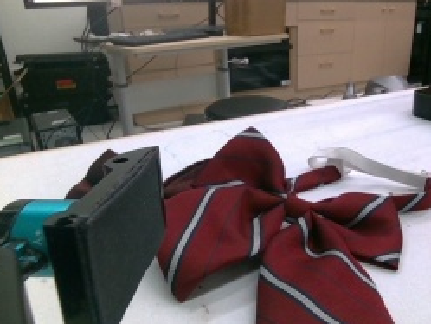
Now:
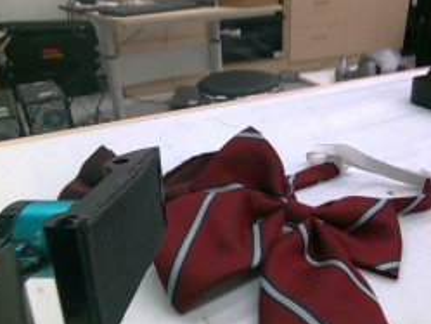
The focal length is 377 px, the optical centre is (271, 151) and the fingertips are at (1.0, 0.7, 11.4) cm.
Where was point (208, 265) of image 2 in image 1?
[208, 254]
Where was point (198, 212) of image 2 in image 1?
[198, 206]
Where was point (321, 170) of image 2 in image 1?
[322, 173]
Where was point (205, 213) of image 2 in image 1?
[205, 207]
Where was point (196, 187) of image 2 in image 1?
[197, 184]
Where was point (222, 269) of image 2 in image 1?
[221, 257]
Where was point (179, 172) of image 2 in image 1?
[182, 176]
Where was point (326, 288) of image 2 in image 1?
[325, 276]
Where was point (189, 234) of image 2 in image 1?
[189, 226]
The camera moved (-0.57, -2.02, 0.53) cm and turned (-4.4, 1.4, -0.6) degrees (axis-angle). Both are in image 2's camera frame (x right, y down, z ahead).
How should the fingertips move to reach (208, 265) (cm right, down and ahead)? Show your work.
Same point in image 1: (208, 254)
Lens distortion: small
Corrected for the turn = (208, 254) rotated by (4.4, -1.4, 0.6) degrees = (199, 223)
Parallax in y = 223 − 265 = -42 px
Pixels from centre = 223 − 151 = 72 px
Depth = (focal length × move down − pixels from centre × move ahead) / parallax = (377 × (-2.02) − 72 × 0.53) / (-42) = (-761.54 − 38.16) / (-42) = -799.7 / (-42) = 19.0 cm
Right of the camera = (x − centre x) × depth / focal length = (208 − 271) × 19.0 / 377 = -3.2 cm
Down from the camera = (y − centre y) × depth / focal length = (265 − 151) × 19.0 / 377 = 5.7 cm
Offset = (right, down, depth) − fingertips = (-3.2, 5.7, 19.0) − (1.0, 0.7, 11.4) = (-4.2, 5.0, 7.6) cm
Is that point where the fingertips would close? no
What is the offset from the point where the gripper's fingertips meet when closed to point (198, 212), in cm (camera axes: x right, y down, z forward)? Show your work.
Same point in image 1: (198, 206)
Lens distortion: small
Corrected for the turn = (198, 206) rotated by (4.4, -1.4, 0.6) degrees = (189, 176)
Parallax in y = 176 − 212 = -36 px
Pixels from centre = 176 − 151 = 25 px
Depth = (focal length × move down − pixels from centre × move ahead) / parallax = (377 × (-2.02) − 25 × 0.53) / (-36) = (-761.54 − 13.25) / (-36) = -774.79 / (-36) = 21.5 cm
Right of the camera = (x − centre x) × depth / focal length = (198 − 271) × 21.5 / 377 = -4.2 cm
Down from the camera = (y − centre y) × depth / focal length = (212 − 151) × 21.5 / 377 = 3.5 cm
Offset = (right, down, depth) − fingertips = (-4.2, 3.5, 21.5) − (1.0, 0.7, 11.4) = (-5.2, 2.8, 10.1) cm
Is that point where the fingertips would close? no
